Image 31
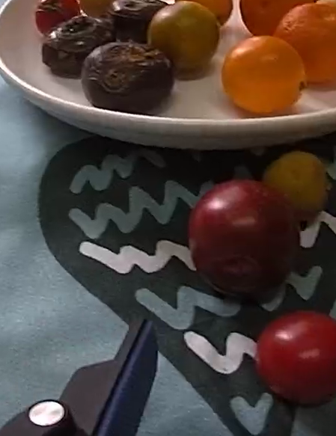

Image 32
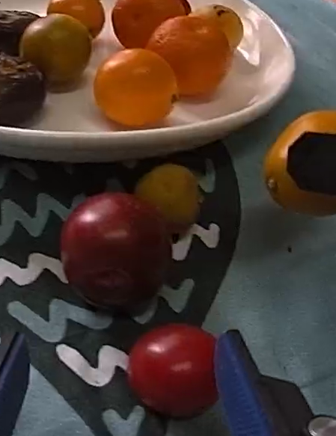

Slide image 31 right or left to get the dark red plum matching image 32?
left

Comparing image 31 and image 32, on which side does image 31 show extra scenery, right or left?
left

